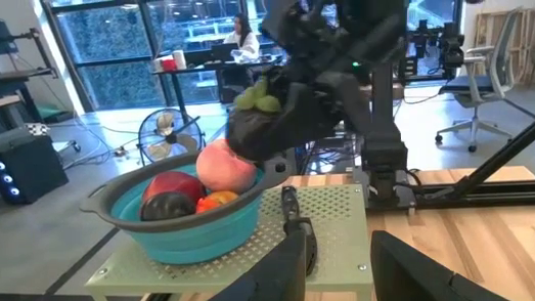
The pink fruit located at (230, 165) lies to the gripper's left.
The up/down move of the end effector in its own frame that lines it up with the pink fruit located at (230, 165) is 5 cm down.
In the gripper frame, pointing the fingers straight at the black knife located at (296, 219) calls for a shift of 3 cm to the left and 12 cm down.
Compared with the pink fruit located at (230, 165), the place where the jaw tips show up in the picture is lower.
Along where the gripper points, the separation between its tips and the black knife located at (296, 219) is 28 cm.
